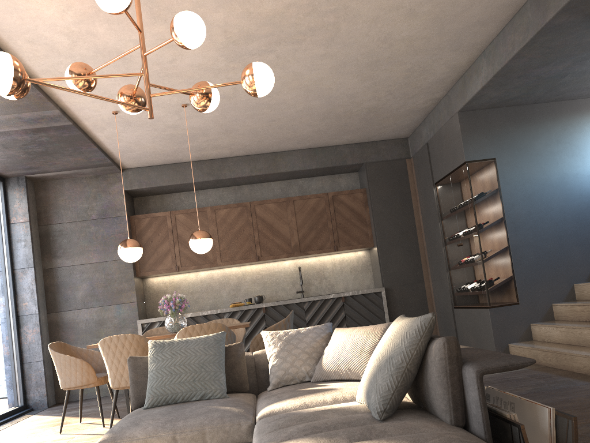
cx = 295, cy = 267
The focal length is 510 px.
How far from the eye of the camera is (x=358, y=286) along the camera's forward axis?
7638 mm

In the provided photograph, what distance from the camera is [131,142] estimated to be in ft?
19.9

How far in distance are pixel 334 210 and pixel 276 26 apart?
142 inches

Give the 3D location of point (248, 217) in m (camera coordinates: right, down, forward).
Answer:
(-0.66, -0.72, 7.26)

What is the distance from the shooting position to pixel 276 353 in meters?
3.39

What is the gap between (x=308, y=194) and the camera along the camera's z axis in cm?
770

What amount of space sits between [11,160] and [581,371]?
6.36 meters

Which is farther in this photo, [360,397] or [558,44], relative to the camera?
[558,44]

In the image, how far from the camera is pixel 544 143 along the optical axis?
18.6 ft

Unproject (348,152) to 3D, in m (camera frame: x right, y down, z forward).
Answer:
(0.76, -1.65, 7.29)

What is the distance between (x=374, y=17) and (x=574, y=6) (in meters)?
1.44

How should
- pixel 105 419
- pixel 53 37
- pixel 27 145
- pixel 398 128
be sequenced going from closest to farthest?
pixel 53 37 < pixel 105 419 < pixel 27 145 < pixel 398 128

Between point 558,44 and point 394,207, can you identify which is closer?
point 558,44

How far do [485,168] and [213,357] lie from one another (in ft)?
12.8

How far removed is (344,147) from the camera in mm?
7289

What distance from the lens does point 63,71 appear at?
4230 millimetres

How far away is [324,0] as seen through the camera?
3715mm

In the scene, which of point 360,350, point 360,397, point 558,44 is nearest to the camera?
point 360,397

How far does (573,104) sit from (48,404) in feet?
23.8

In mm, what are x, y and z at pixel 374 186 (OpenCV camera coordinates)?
(1130, -1162, 7255)

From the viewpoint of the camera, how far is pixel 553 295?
18.2ft

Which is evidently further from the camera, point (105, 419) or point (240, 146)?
point (240, 146)

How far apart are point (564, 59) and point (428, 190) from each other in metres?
2.45
